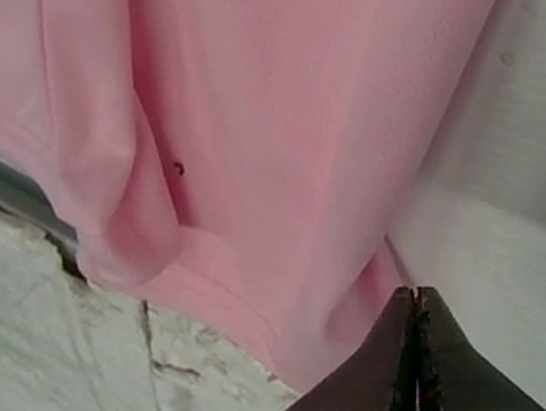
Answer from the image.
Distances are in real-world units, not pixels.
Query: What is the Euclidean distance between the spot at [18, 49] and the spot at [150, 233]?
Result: Approximately 6.9 centimeters
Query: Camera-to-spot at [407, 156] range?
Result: Approximately 15.8 centimeters
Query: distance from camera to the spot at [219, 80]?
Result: Approximately 19.1 centimeters
